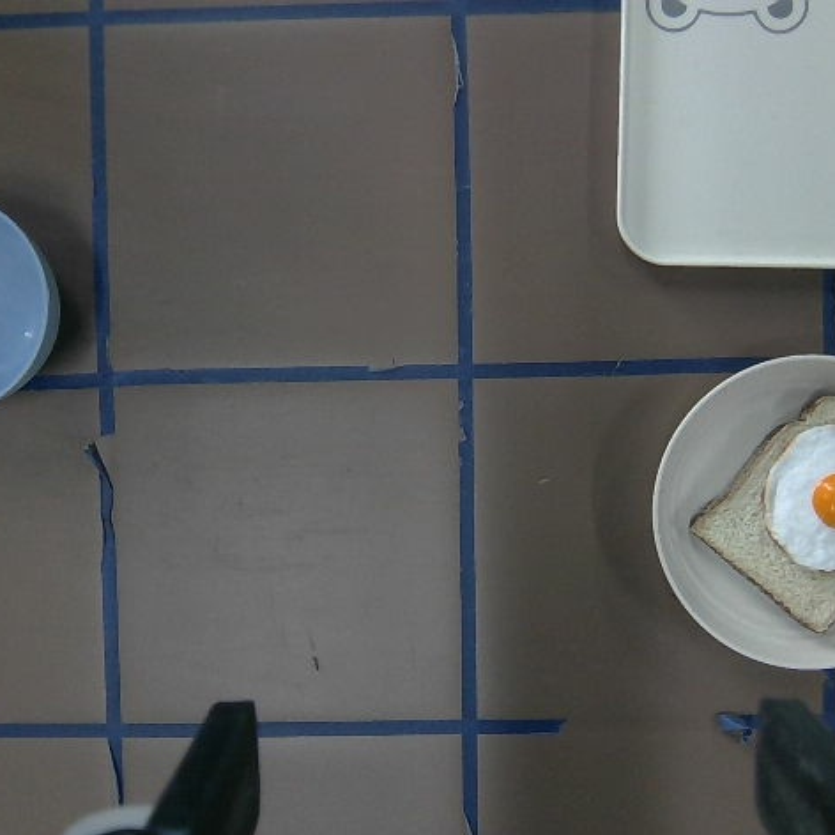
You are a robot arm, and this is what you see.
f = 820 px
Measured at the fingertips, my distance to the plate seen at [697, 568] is 40.4 centimetres.
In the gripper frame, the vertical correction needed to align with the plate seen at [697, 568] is 7.5 centimetres down.
